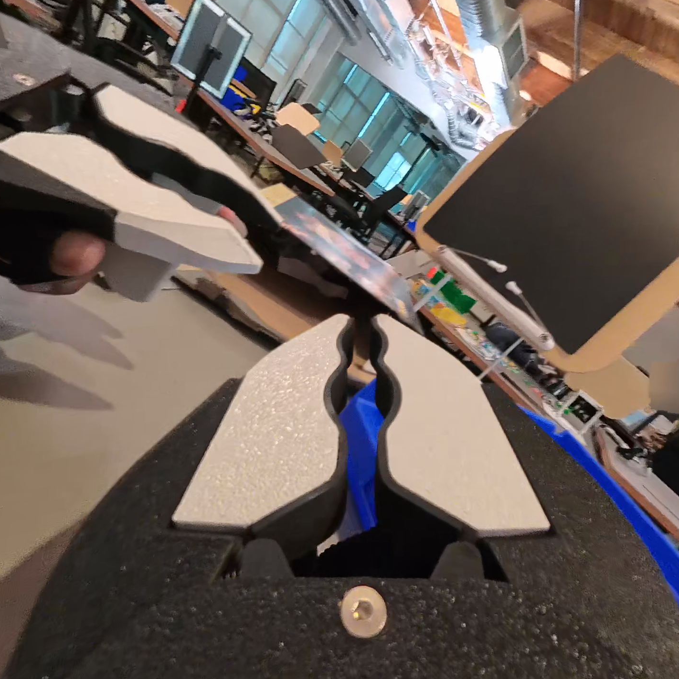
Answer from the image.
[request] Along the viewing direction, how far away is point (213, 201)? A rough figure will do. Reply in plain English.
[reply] 8 inches, roughly.
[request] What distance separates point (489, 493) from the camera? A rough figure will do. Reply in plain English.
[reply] Somewhere near 3 inches.
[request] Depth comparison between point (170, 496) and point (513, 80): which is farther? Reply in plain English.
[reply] Point (513, 80) is deeper.
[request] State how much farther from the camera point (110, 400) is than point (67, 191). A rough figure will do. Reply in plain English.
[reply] Just about 3 inches.
